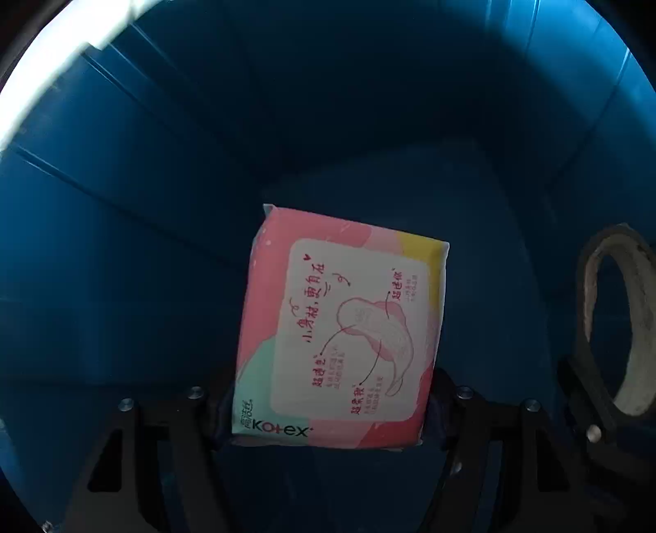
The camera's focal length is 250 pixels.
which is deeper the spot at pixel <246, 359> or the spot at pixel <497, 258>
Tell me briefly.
The spot at pixel <497, 258> is more distant.
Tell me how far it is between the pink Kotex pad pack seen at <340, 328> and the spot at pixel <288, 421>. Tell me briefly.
Approximately 0.035 metres.
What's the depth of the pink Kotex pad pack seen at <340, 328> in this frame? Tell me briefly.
0.077 metres from the camera.
